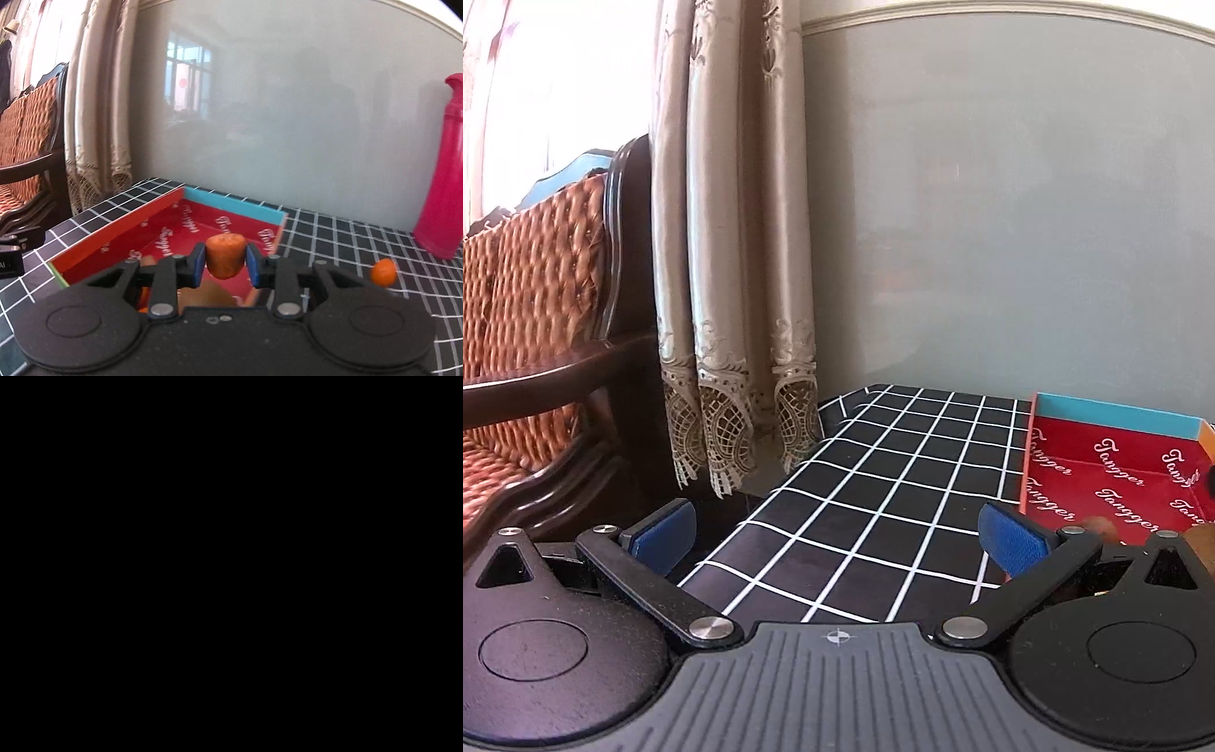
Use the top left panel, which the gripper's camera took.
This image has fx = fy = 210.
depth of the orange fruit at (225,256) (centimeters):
12
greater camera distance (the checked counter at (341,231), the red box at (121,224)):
checked counter
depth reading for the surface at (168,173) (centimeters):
61
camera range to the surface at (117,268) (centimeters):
8
